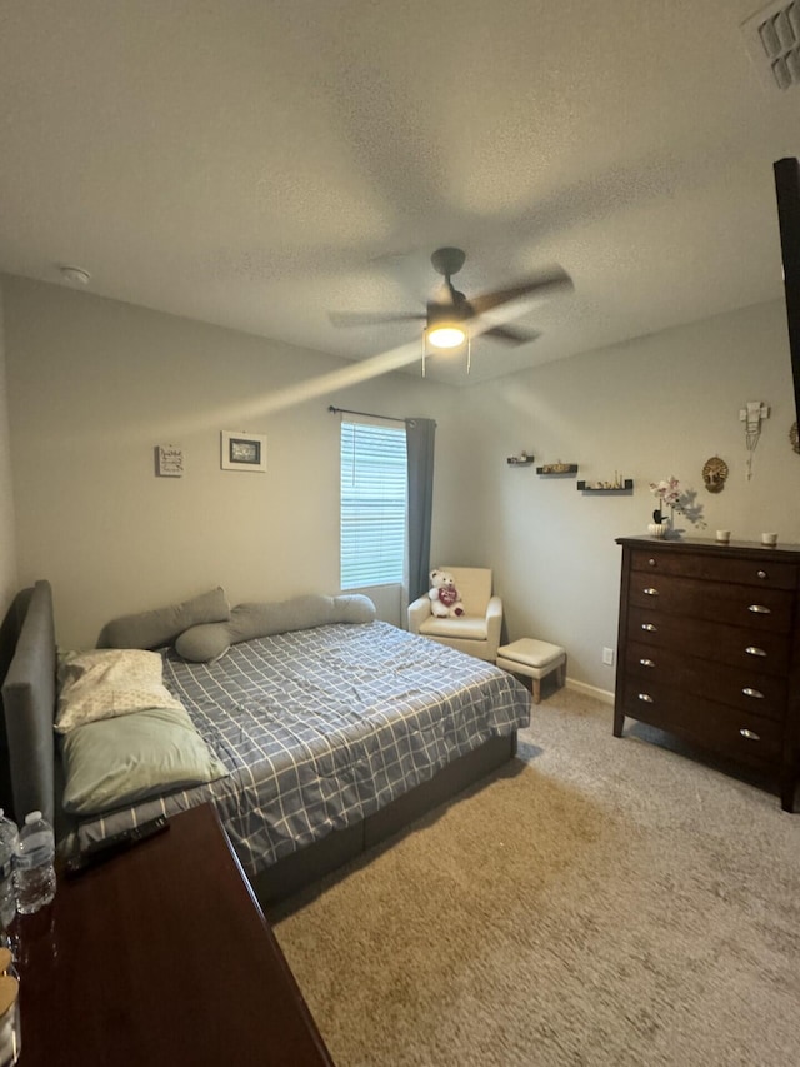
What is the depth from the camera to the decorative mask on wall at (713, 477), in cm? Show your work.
Opposite edges: (715, 455), (715, 494)
Actual span across the line of sight ≈ 24.1 cm
Apparent span = 494 - 455 = 39 px
Focal length ≈ 430 px
Distance = focal length × actual span / apparent span = 430 × 24.1 / 39 = 265.7 cm
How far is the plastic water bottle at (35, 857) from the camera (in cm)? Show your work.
Opposite edges: (32, 812), (36, 912)
Actual span across the line of sight ≈ 20.9 cm
Apparent span = √((36 - 32)² + (912 - 812)²) = 100 px
Distance = focal length × actual span / apparent span = 430 × 20.9 / 100 = 89.9 cm
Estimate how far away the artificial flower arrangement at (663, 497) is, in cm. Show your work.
Opposite edges: (668, 476), (672, 521)
Actual span across the line of sight ≈ 29.8 cm
Apparent span = √((672 - 668)² + (521 - 476)²) = 45 px
Distance = focal length × actual span / apparent span = 430 × 29.8 / 45 = 284.8 cm
